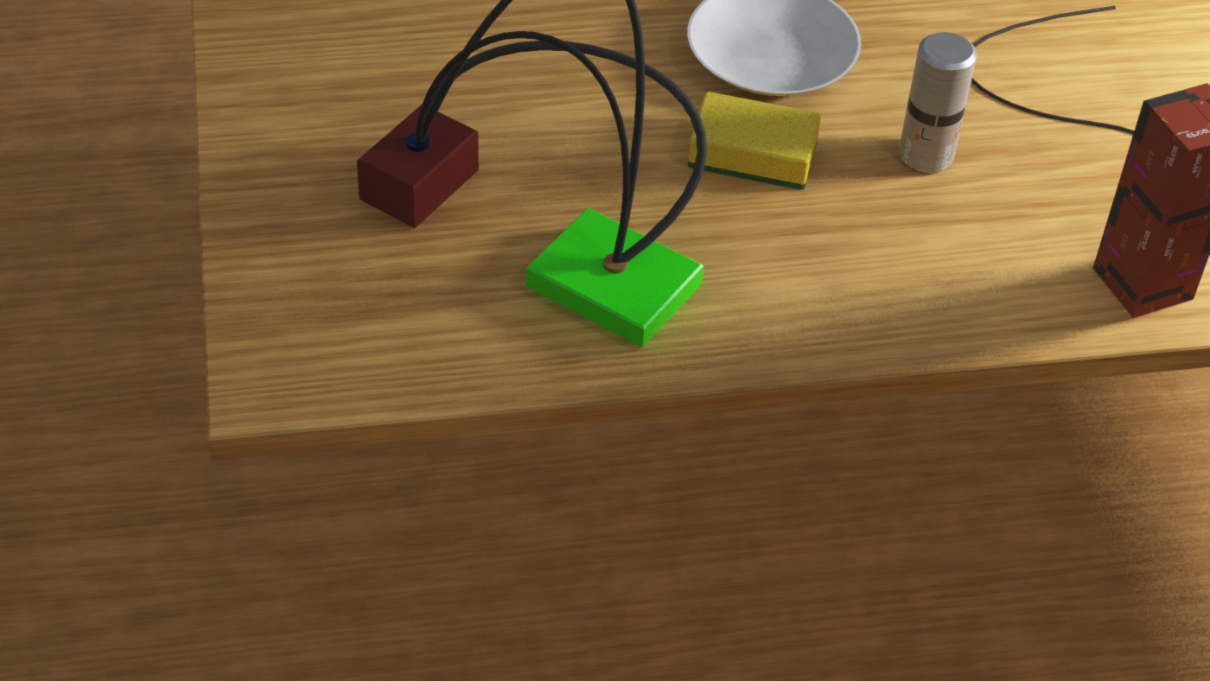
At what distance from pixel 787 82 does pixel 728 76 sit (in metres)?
0.060

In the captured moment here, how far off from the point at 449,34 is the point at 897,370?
598 millimetres

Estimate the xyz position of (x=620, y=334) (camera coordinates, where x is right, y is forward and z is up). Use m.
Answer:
(0.014, 1.826, 0.006)

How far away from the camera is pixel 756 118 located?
197.7 centimetres

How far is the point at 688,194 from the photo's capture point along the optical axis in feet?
6.029

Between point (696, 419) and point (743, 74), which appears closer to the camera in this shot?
point (743, 74)

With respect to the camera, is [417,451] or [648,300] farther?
[417,451]

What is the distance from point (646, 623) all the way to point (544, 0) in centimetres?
74.6

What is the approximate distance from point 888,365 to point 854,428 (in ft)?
2.749

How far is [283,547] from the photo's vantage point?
8.165 ft

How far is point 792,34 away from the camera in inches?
83.29

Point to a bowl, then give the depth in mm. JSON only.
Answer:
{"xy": [774, 43], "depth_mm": 2104}

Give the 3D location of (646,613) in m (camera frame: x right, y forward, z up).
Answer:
(0.049, 2.446, -0.318)

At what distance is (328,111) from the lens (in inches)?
79.28

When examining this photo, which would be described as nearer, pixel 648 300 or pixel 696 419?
pixel 648 300

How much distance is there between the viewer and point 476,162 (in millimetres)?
1953

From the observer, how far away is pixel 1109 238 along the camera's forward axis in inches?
73.68

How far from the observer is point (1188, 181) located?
1.754 metres
